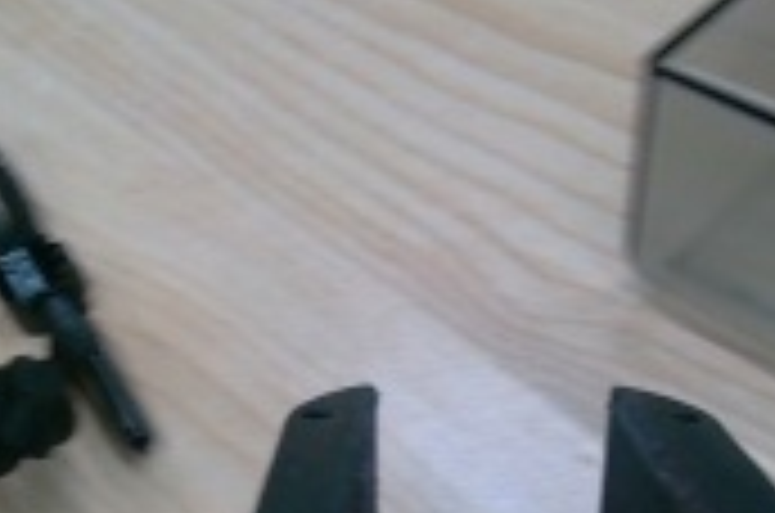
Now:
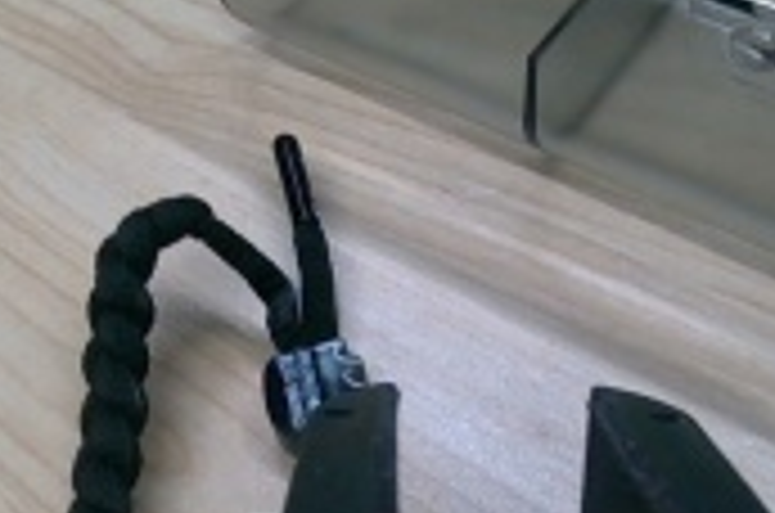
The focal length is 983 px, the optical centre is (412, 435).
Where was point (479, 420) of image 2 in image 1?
out of view
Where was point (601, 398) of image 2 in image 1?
on the gripper
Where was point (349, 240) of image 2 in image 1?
out of view
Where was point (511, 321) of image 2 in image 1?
out of view
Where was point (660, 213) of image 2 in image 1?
out of view
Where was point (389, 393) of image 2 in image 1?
on the gripper
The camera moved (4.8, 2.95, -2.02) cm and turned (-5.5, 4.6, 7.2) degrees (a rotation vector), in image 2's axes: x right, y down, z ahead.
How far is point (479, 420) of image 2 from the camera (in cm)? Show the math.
Match in image 1: out of view, so can't triangulate
Depth by eye ~ 13.7 cm
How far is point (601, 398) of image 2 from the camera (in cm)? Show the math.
Match in image 1: it moves with the camera, so can't triangulate
Depth by eye ~ 9.7 cm
